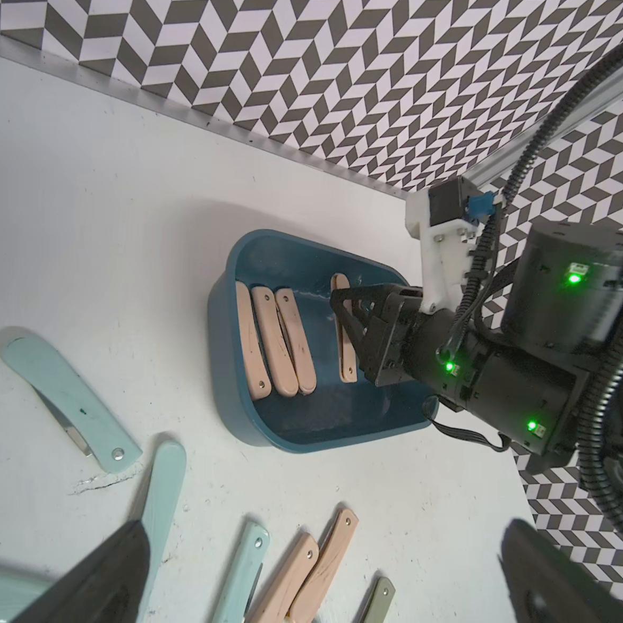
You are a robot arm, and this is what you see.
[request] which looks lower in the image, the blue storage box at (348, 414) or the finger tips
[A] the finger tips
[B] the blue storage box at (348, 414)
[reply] A
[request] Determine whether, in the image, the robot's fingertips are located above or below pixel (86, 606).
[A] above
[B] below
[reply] A
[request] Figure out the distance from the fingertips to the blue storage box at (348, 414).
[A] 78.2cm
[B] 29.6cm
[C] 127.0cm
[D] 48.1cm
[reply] B
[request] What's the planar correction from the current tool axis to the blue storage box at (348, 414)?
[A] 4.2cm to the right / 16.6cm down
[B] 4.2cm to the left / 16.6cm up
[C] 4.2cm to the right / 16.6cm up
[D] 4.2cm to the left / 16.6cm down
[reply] A
